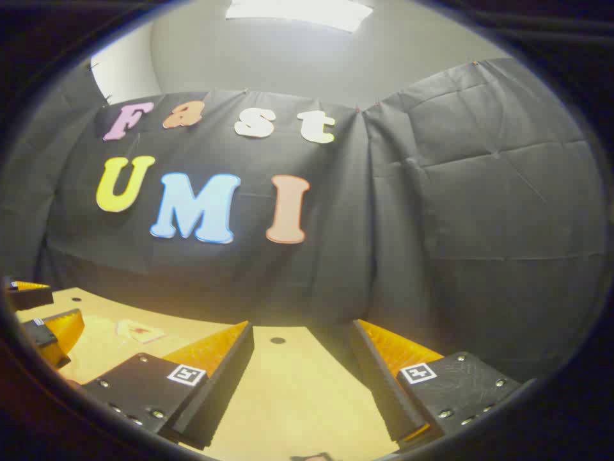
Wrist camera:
distance from camera to the spot at (273, 278) in cm?
77.1 centimetres
What's the z-distance of the spot at (226, 130) from the camera in cm?
83.8 centimetres
Note to self: check how much farther the spot at (340, 154) is from the camera than the spot at (446, 162). In cm, please.
41.9 centimetres
For this photo, is the spot at (238, 260) or the spot at (452, 252) closer to the camera?
the spot at (452, 252)
how far away is the spot at (331, 297) from the camera in this shot
In cm, please.
76.8 centimetres
Compute the norm of the vector from the spot at (226, 130) to the spot at (446, 162). In cm, please.
96.3 centimetres
